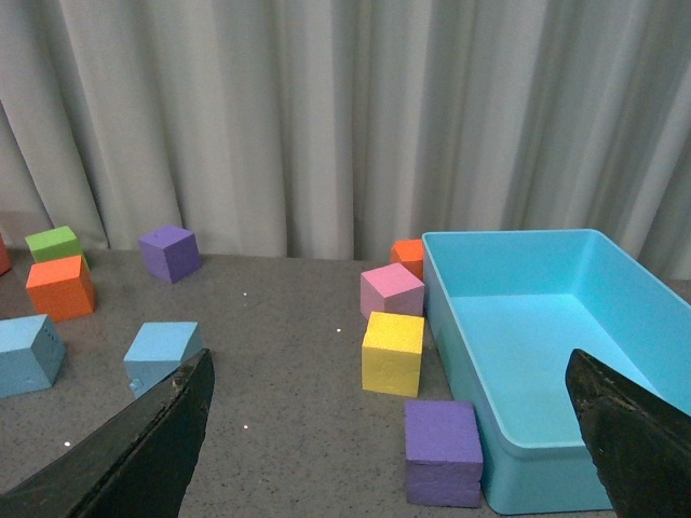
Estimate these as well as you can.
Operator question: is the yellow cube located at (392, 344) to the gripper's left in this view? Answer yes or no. no
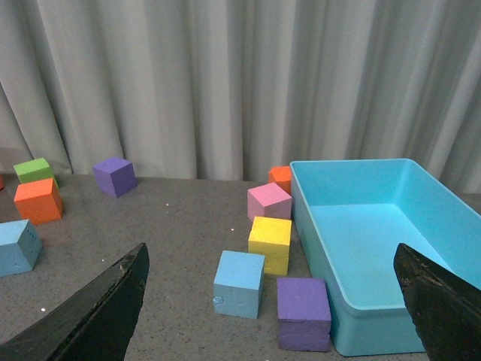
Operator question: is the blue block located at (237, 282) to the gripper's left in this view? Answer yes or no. yes
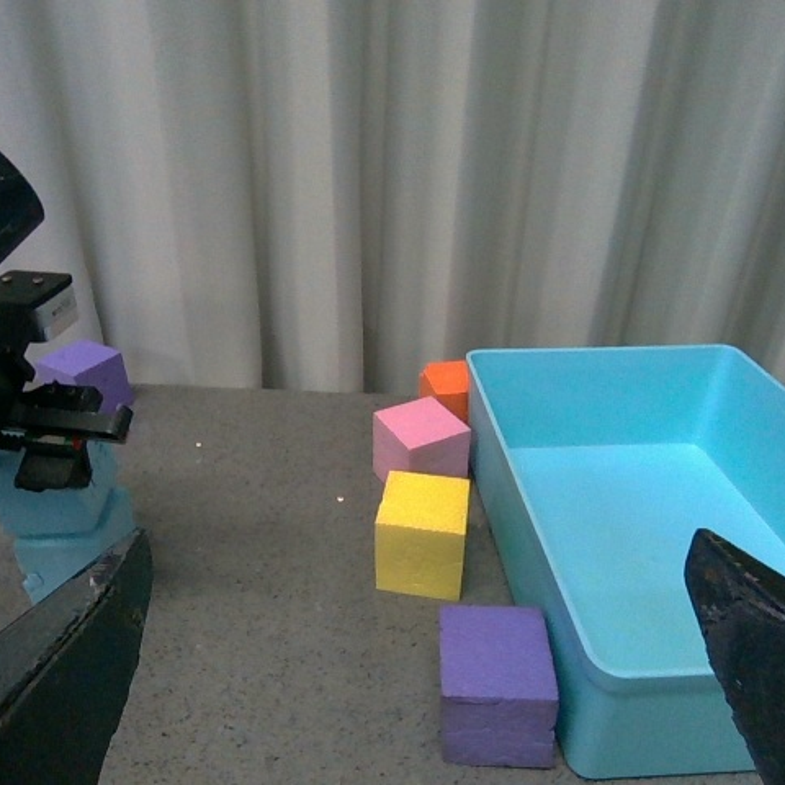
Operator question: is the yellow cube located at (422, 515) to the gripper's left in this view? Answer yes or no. no
